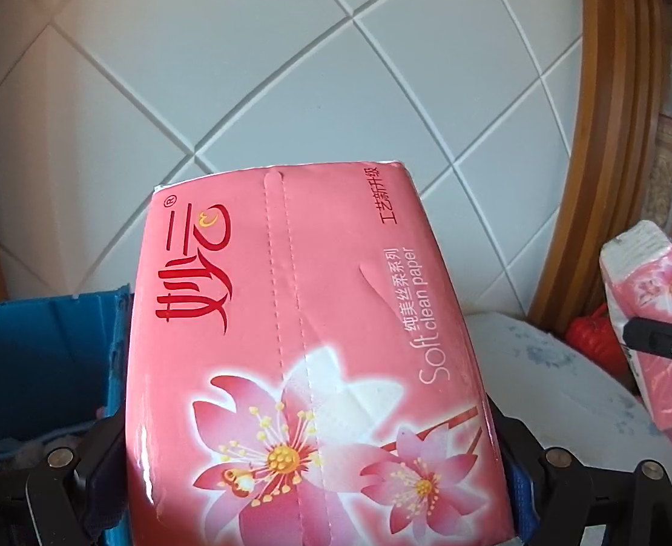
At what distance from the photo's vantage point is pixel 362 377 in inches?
3.48

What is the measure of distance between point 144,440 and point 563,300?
53.76 inches

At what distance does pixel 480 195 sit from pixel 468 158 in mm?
118

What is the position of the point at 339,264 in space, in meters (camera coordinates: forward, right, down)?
(0.105, 0.001, -0.002)

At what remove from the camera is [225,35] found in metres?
0.571

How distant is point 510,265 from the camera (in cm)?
111.7

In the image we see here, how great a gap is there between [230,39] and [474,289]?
0.939 m

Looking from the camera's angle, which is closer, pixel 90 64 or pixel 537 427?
pixel 90 64

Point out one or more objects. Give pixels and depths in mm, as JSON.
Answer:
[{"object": "pink tissue pack", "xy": [306, 376], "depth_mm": 88}]

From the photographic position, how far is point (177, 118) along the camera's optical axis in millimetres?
609

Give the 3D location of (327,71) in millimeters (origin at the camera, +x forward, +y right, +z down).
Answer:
(673, -12, -405)

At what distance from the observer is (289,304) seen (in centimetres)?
9.8

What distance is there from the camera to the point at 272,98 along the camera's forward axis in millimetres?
659

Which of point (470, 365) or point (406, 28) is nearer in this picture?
point (470, 365)

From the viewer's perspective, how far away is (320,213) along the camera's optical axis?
11.4cm

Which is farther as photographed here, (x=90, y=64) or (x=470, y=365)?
(x=90, y=64)

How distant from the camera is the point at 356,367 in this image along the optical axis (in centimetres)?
9.0
